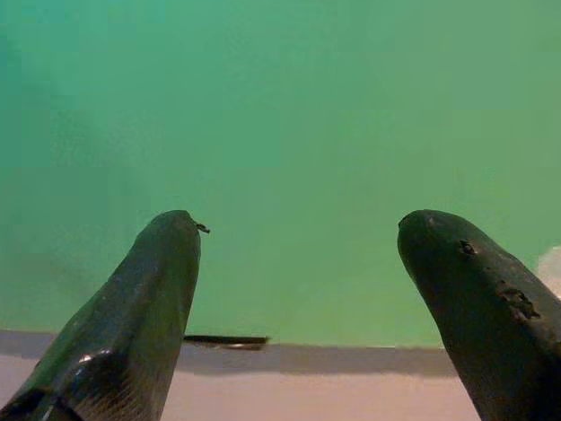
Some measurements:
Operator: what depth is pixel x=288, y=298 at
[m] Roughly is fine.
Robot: It's 0.22 metres away.
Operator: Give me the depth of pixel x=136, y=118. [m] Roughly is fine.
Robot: It's 0.17 metres away.
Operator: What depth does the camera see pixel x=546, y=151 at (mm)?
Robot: It's about 188 millimetres away.
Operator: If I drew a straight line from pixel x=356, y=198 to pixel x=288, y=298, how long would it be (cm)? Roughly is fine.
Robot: Somewhere around 7 centimetres.
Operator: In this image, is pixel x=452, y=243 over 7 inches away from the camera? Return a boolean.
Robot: false
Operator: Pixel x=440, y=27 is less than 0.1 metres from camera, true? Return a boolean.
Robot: false
